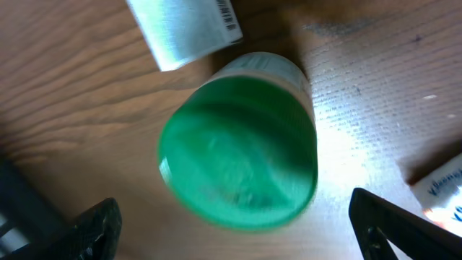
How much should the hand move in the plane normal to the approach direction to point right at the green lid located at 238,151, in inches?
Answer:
That's 0.1 inches right and 1.1 inches up.
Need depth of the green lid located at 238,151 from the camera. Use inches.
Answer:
3.4 inches or so.
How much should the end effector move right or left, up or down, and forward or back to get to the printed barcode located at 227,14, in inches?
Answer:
0.0 inches left, 3.0 inches up and 2.8 inches forward to reach the printed barcode located at 227,14.
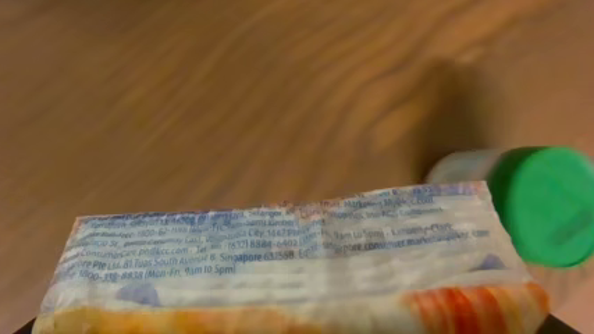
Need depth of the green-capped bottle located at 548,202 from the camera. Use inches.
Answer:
9.7 inches or so.
